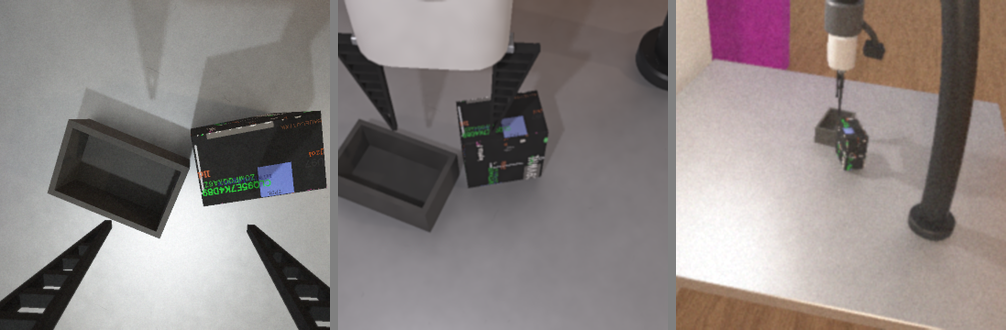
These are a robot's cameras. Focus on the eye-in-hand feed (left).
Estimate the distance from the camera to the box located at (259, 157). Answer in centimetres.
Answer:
14.6cm.
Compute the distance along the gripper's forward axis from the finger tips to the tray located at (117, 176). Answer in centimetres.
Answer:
11.1cm.
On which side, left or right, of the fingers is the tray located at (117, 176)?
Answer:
Left.
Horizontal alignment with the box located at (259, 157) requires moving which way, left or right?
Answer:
Right.
